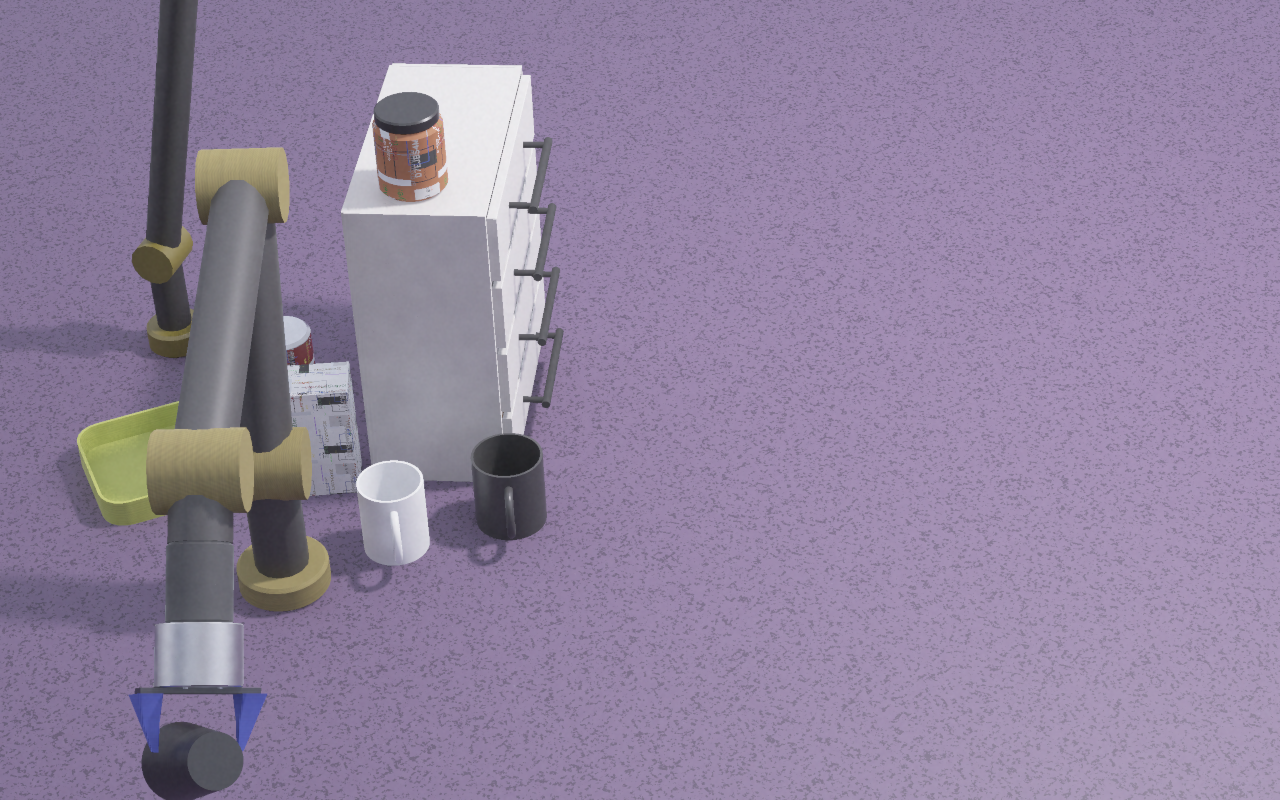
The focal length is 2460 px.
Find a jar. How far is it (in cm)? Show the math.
Position in the image: (409, 146)
Edges: (404, 92), (414, 201)
Size in the image = √((414 - 404)² + (201 - 92)²) = 109 px
True size ≈ 12.5 cm
Distance from the camera = focal length · true size / size in the image = 2460 · 12.5 / 109 = 282.1 cm
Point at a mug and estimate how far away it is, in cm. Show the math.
Position in the image: (509, 486)
Edges: (473, 488), (544, 484)
Size in the image = √((544 - 473)² + (488 - 484)²) = 71 px
True size ≈ 8.6 cm
Distance from the camera = focal length · true size / size in the image = 2460 · 8.6 / 71 = 298.0 cm
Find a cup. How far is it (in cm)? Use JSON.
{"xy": [191, 762], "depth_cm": 228.3}
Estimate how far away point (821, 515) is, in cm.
297.1
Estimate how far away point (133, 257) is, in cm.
318.6
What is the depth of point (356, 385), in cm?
320.9
